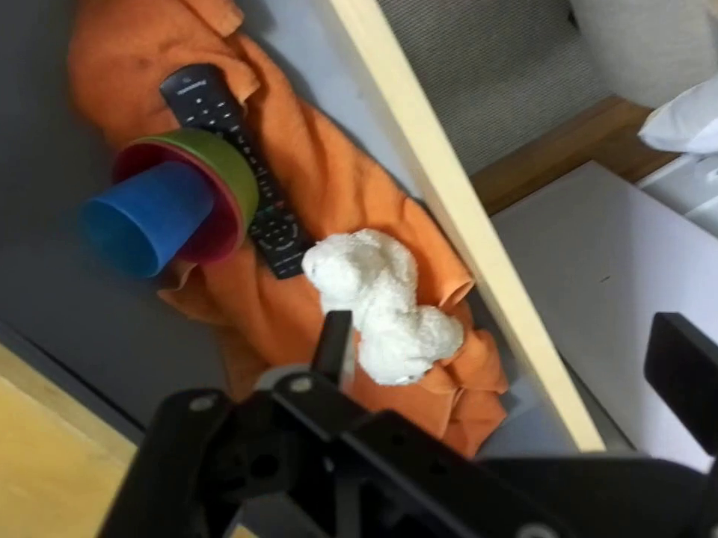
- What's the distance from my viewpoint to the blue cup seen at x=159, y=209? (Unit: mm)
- 433 millimeters
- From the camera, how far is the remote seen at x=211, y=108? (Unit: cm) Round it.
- 48 centimeters
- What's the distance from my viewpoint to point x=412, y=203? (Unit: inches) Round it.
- 23 inches
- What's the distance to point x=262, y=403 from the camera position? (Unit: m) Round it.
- 0.12 meters
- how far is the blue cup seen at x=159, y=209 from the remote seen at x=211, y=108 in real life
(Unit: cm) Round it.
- 10 centimeters
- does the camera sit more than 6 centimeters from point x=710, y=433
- yes
